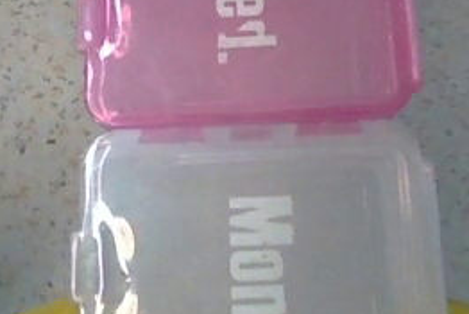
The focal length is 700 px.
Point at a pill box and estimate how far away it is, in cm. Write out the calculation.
Location: (251, 261)
Edges: (73, 267), (440, 254)
Span in the image = sqrt((440 - 73)**2 + (267 - 254)**2) = 367 px
Physical span ~ 4.0 cm
Depth = focal length * physical span / span in the image = 700 * 4.0 / 367 = 7.6 cm
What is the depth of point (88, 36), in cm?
8.2
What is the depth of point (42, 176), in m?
0.286
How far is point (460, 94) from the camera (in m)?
0.372
